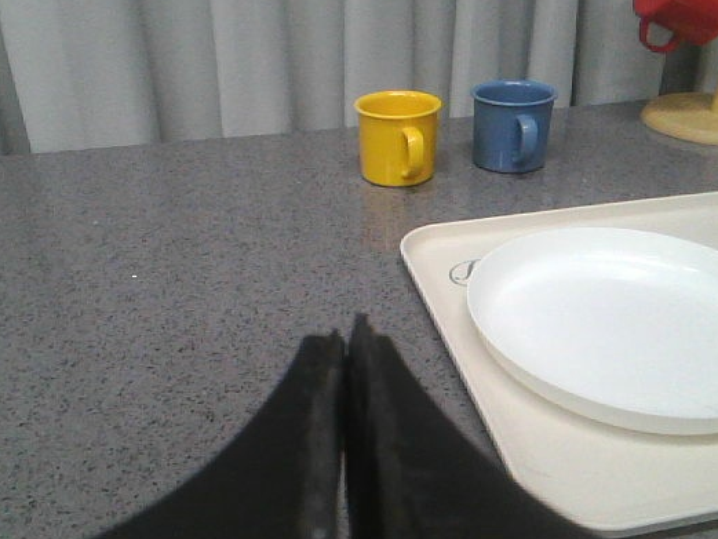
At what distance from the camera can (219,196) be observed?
59.7 centimetres

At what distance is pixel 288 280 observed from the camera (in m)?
0.468

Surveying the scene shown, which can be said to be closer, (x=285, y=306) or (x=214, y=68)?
(x=285, y=306)

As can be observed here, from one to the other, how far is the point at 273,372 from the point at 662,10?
0.511m

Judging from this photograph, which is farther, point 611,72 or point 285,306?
point 611,72

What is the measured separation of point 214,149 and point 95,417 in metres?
0.404

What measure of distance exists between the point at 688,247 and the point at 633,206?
88 mm

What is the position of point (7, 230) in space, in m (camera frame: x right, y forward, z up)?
(-0.286, 0.548, 0.032)

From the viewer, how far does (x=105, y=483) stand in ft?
1.045

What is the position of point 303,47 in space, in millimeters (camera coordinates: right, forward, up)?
(-60, 722, 241)

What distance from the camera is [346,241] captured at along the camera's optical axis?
516mm

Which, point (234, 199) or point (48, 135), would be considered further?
point (48, 135)

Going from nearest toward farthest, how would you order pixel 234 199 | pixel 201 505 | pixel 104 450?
pixel 201 505 → pixel 104 450 → pixel 234 199

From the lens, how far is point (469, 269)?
471mm

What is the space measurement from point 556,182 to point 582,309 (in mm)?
212

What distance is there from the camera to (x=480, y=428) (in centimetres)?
34.2

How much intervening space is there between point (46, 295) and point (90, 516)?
0.672 ft

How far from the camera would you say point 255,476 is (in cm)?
7.5

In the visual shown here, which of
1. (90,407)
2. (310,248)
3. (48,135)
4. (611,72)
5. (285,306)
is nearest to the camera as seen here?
(90,407)

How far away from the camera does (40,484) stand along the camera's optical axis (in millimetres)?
319

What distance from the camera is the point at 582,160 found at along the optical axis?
2.127 ft

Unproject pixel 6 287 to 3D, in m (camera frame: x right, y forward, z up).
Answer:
(-0.245, 0.471, -0.012)

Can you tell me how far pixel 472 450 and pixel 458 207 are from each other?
0.492m
